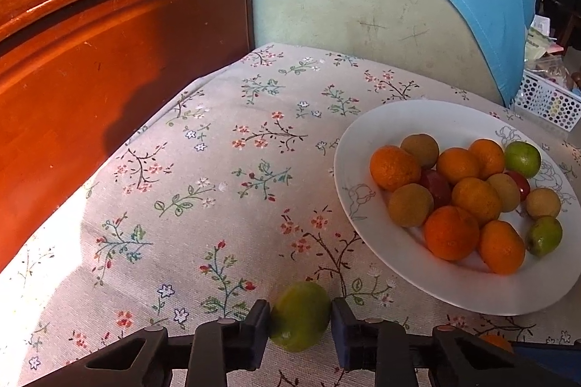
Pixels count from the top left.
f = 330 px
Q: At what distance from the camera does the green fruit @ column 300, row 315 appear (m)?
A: Approximately 0.144 m.
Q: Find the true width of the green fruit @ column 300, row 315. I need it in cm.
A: Approximately 2.7 cm.
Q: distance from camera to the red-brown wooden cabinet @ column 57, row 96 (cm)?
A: Approximately 18.4 cm.
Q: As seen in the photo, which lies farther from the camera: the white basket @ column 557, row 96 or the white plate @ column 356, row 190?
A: The white basket.
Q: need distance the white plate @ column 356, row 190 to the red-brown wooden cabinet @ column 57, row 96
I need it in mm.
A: Approximately 231 mm.
